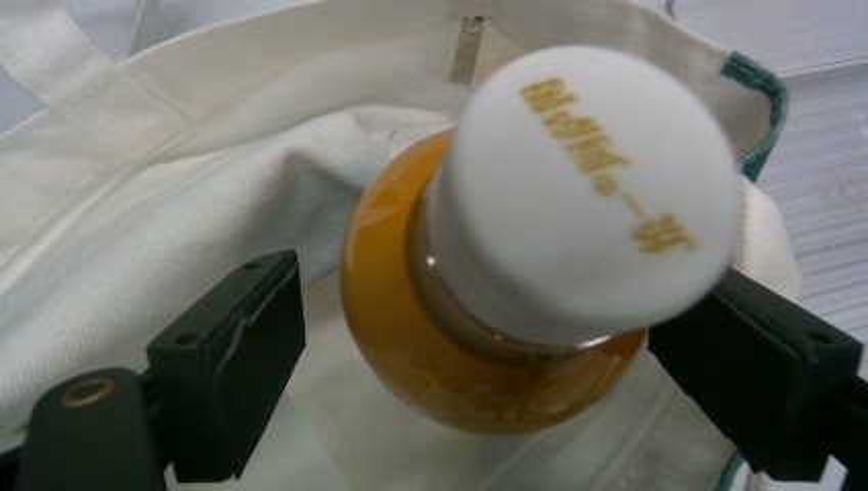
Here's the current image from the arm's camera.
the white cap width, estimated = 1.1 in
camera depth of the white cap = 1.6 in
